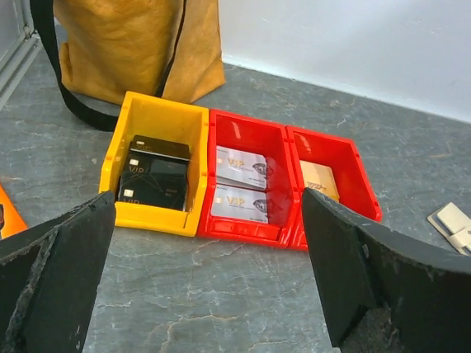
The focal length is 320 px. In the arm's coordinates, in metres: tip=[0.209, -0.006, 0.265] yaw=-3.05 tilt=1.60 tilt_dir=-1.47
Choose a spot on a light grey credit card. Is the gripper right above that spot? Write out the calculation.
Light grey credit card: at (233, 202)
Going straight down, the gripper lands at: (145, 335)
Gap right in the picture ≈ 0.103 m
Gap up in the picture ≈ 0.178 m
Picture right, in the arm's axes = (cos(yaw), sin(yaw)) = (cos(-3.05), sin(-3.05)) = (-0.996, -0.091)
Picture up, in the arm's axes = (-sin(yaw), cos(yaw)) = (0.091, -0.996)
Move = gap right × picture right + gap up × picture up = 0.103 × (-0.996, -0.091) + 0.178 × (0.091, -0.996) = (-0.086, -0.187) m
New position = tip + move = (0.209, -0.006) + (-0.086, -0.187) = (0.123, -0.193) m
Length of the move = √((-0.086)² + (-0.187)²) = 0.206 m
Lined up (within 0.02 m)? 0.206 ≥ 0.02, so no
